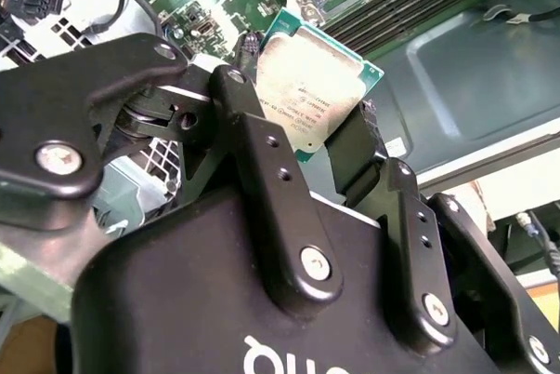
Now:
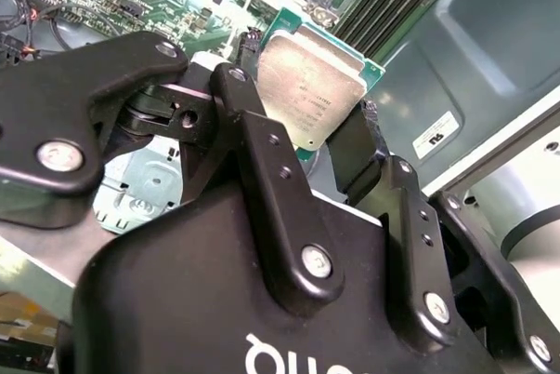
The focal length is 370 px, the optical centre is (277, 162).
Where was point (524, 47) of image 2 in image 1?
[474, 104]
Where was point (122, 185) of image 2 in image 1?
hidden
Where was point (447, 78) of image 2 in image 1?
[403, 109]
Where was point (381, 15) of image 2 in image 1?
[361, 34]
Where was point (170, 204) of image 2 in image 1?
hidden
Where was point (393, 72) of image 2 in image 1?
hidden
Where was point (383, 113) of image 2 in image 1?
hidden
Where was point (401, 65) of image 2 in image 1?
hidden
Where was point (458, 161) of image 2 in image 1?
hidden
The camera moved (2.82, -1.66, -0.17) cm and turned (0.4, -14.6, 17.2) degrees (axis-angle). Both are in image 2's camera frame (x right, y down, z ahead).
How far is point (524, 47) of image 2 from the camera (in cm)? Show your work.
In image 1: (474, 104)
Lens distortion: small
Without the rotation = (474, 104) rotated by (-0.4, 14.6, -17.2) degrees = (582, 14)
Parallax in x = 582 - 524 = 58 px
Pixels from centre = 582 - 277 = 305 px
Depth = (focal length × move right - pixels from centre × move ahead) / parallax = (370 × 2.82 - 305 × (-0.17)) / 58 = (1043.4 - (-51.85)) / 58 = 1095.25 / 58 = 18.9 cm
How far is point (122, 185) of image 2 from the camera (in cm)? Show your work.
In image 1: hidden, so can't triangulate
Depth by eye ≈ 29.7 cm
